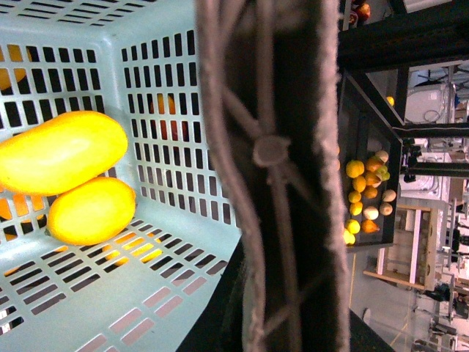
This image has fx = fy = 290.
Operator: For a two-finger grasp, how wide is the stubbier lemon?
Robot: ~5.9cm.
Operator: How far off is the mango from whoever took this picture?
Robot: ~23.7cm.
